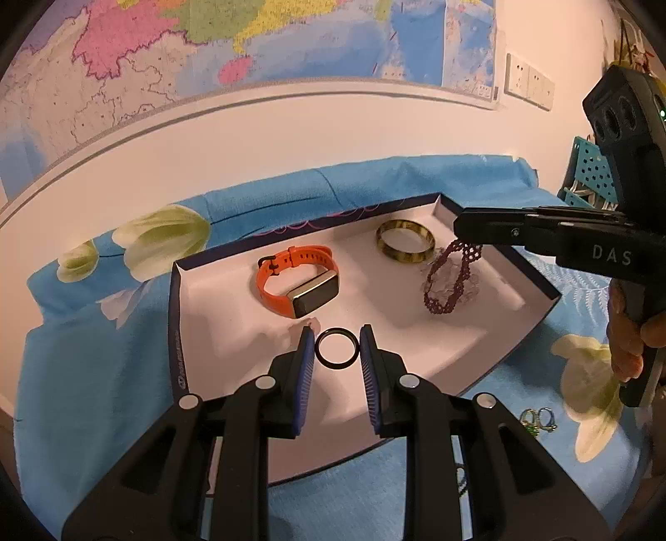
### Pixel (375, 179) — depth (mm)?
About 309 mm.

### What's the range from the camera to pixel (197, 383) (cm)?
About 14 cm.

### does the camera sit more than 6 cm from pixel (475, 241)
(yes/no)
Yes.

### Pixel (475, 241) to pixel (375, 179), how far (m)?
About 0.20 m.

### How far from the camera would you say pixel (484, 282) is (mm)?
About 214 mm.

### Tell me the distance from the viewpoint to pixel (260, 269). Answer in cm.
About 20 cm.

